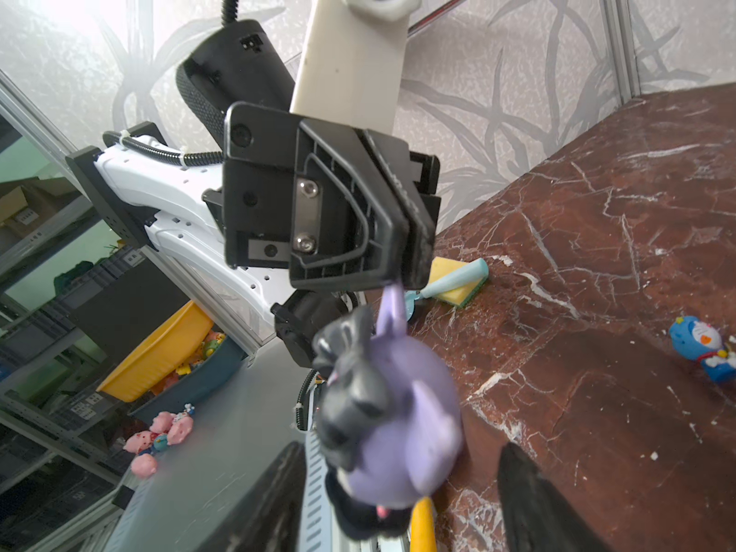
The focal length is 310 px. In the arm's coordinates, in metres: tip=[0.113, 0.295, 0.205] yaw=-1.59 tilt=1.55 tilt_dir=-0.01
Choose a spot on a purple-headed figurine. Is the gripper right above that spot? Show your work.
Purple-headed figurine: at (373, 462)
Spot straight below the gripper: (394, 455)
Offset right in the picture ≈ 0.011 m (measured in the arm's xy plane; from this camera angle, the point appears left of the landing spot)
Offset up in the picture ≈ -0.022 m
Picture right, in the arm's axes = (cos(yaw), sin(yaw)) = (cos(-1.59), sin(-1.59)) = (-0.019, -1.000)
Picture up, in the arm's axes = (-sin(yaw), cos(yaw)) = (1.000, -0.019)
Move = offset right × picture right + offset up × picture up = 0.011 × (-0.019, -1.000) + (-0.022) × (1.000, -0.019) = (-0.022, -0.011) m
Goal = tip + move = (0.113, 0.295) + (-0.022, -0.011) = (0.091, 0.284) m
Length of the move = √((-0.022)² + (-0.011)²) = 0.025 m
Lined up (within 0.02 m)? 0.025 ≥ 0.02, so no
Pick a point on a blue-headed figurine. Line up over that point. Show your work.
Blue-headed figurine: at (695, 338)
Spot straight below the gripper: (394, 455)
Offset right in the picture ≈ 0.168 m
Offset up in the picture ≈ 0.126 m
Picture right, in the arm's axes = (cos(yaw), sin(yaw)) = (cos(-1.59), sin(-1.59)) = (-0.019, -1.000)
Picture up, in the arm's axes = (-sin(yaw), cos(yaw)) = (1.000, -0.019)
Move = offset right × picture right + offset up × picture up = 0.168 × (-0.019, -1.000) + 0.126 × (1.000, -0.019) = (0.123, -0.170) m
Goal = tip + move = (0.113, 0.295) + (0.123, -0.170) = (0.236, 0.125) m
Length of the move = √(0.123² + (-0.170)²) = 0.210 m
Lined up already (within 0.02 m)? 0.210 ≥ 0.02, so no
